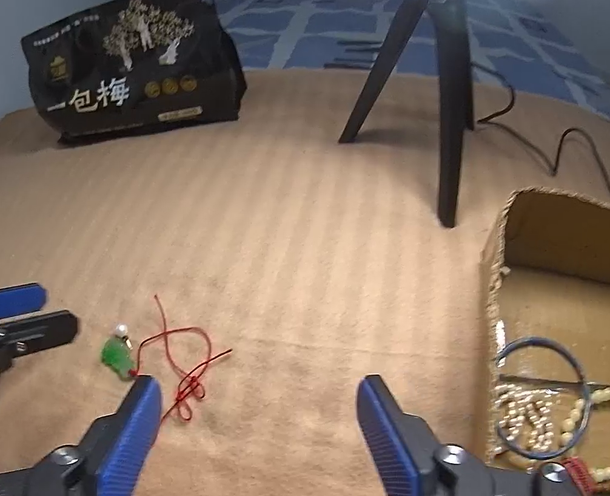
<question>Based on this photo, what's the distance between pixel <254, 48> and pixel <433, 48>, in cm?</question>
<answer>26.3</answer>
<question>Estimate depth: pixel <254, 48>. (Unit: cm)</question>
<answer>50.2</answer>
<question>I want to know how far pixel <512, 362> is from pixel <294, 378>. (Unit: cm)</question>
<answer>12.4</answer>
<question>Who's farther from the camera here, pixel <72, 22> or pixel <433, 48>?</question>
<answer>pixel <433, 48></answer>
